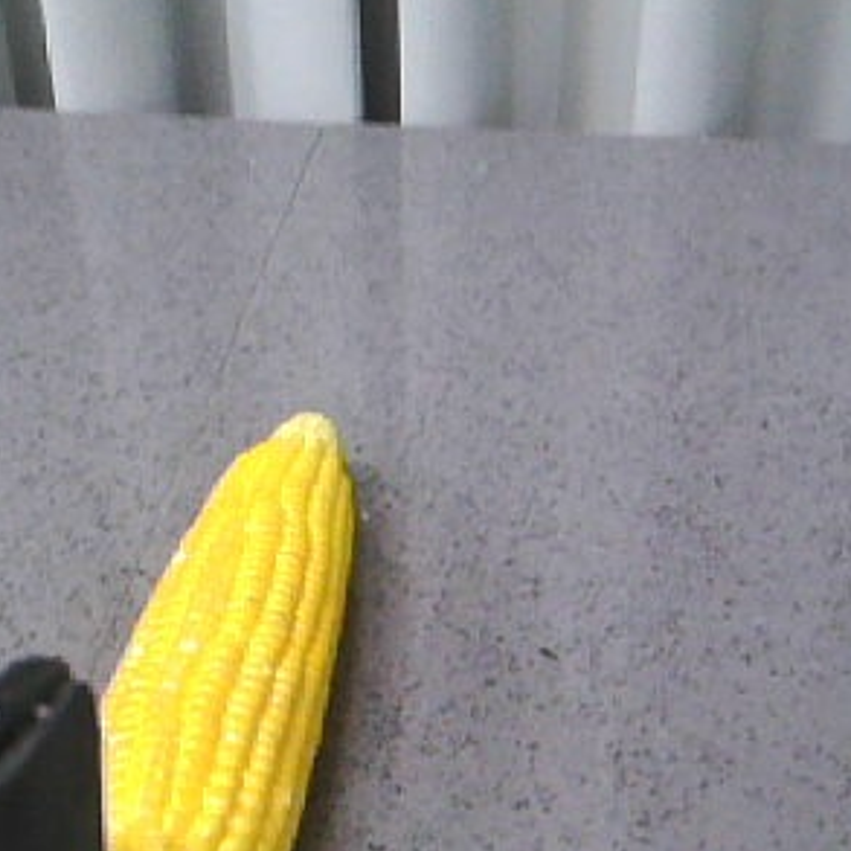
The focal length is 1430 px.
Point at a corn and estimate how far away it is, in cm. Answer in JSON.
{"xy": [236, 683], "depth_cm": 32.8}
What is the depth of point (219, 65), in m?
0.72
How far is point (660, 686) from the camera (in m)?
0.39
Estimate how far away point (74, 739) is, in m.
0.11
